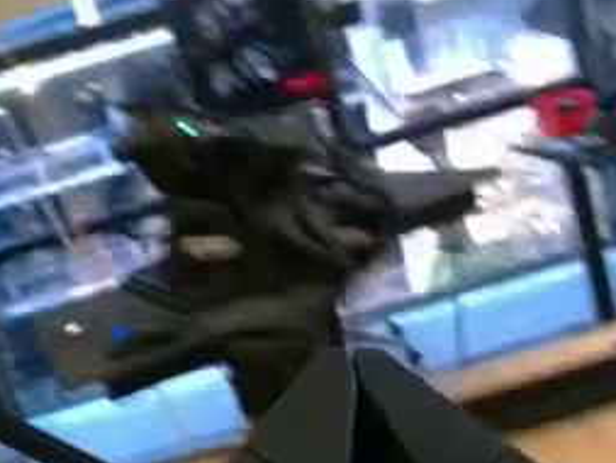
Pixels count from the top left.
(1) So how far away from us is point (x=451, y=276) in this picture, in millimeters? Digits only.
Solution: 3660
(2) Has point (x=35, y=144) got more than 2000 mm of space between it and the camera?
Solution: yes
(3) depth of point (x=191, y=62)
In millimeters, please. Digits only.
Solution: 1590
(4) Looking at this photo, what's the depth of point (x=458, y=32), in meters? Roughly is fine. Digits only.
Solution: 3.60
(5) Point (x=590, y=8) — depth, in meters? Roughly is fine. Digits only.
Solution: 3.59
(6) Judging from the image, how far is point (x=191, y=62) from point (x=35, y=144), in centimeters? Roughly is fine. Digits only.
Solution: 231
